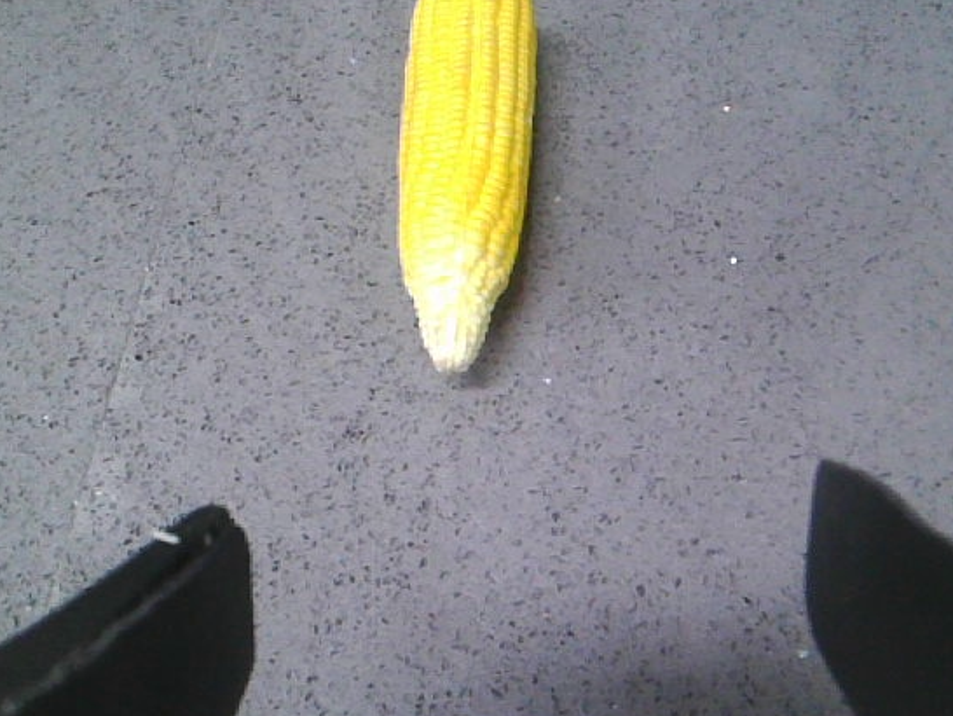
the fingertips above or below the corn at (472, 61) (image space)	below
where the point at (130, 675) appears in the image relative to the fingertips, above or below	below
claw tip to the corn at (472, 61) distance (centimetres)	24.1
